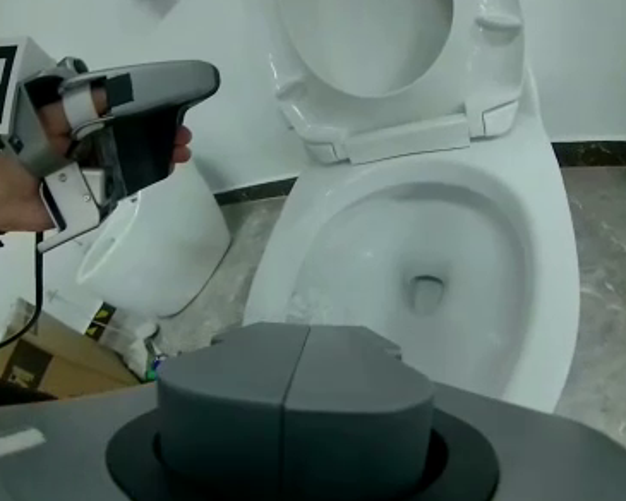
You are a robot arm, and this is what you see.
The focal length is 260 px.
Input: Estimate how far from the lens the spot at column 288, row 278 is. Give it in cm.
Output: Roughly 33.0 centimetres
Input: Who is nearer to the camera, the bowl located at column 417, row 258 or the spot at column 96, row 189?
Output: The spot at column 96, row 189
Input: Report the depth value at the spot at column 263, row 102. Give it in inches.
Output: Roughly 31.7 inches
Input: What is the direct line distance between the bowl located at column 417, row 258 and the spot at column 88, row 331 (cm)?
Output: Roughly 163.3 centimetres
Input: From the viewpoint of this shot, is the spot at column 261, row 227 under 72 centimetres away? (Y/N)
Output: N
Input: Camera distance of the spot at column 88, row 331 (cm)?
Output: Roughly 112.1 centimetres
